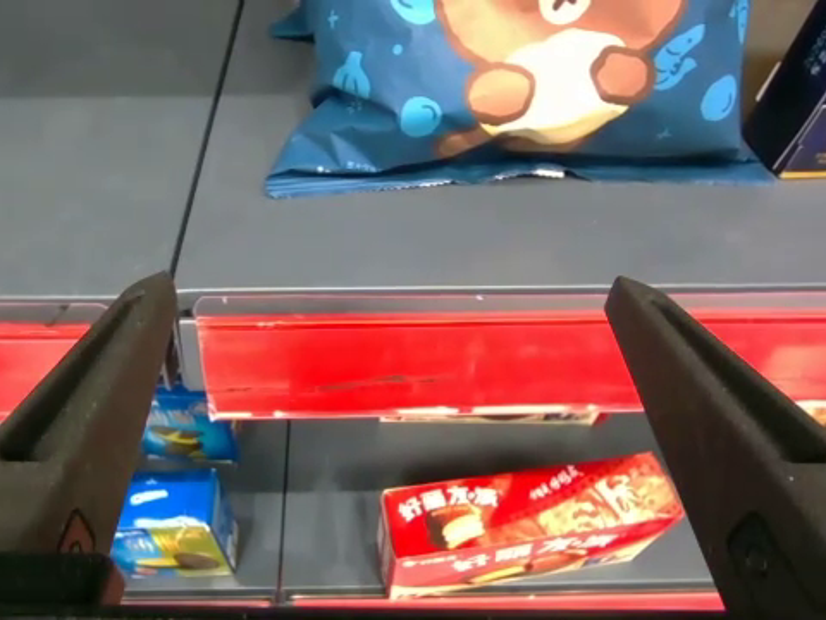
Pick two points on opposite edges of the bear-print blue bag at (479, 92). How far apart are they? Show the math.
Actual size ≈ 16.4 cm
Endpoints: (312, 98), (739, 84)
Size in pixels = √((739 − 312)² + (98 − 84)²) = 427 px
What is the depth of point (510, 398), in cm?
20.7
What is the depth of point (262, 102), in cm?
27.4
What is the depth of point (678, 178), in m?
0.236
